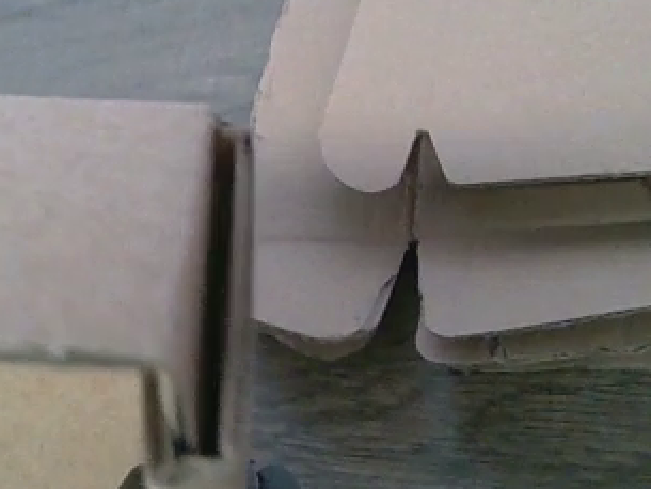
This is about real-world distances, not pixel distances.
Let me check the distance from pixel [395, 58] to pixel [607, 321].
11.4 centimeters.

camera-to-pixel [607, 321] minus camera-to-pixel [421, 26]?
-8.7 centimeters.

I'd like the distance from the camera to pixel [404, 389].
21.8 centimeters.

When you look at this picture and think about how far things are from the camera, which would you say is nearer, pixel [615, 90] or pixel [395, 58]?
Pixel [615, 90].

